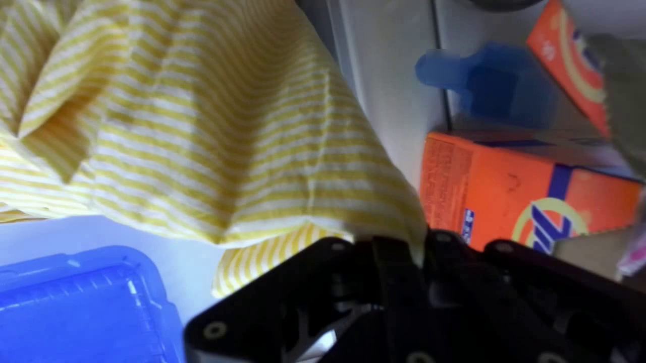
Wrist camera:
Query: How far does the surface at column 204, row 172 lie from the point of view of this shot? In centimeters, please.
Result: roughly 14.5 centimeters
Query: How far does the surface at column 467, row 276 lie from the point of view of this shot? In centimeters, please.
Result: roughly 9.8 centimeters
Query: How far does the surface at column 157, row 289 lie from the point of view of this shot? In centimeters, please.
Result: roughly 34.3 centimeters
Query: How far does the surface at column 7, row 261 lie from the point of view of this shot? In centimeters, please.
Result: roughly 32.8 centimeters
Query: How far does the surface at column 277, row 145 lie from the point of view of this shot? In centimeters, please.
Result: roughly 14.9 centimeters
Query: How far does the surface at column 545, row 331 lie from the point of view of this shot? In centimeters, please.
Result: roughly 7.6 centimeters
